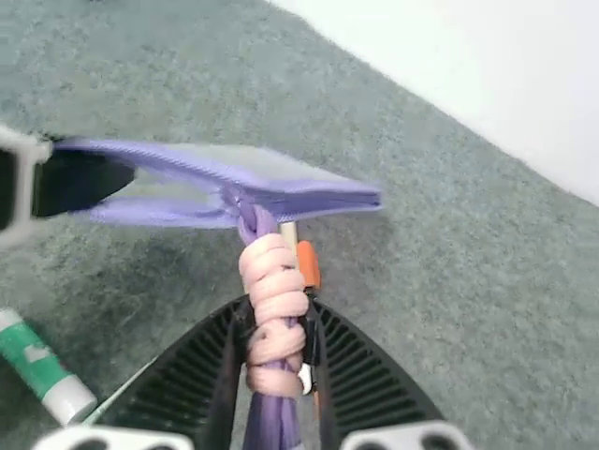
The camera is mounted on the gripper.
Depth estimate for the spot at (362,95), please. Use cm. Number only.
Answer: 48.8
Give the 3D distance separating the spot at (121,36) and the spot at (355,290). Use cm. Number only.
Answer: 36.2
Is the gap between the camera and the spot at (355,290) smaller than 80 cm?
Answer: yes
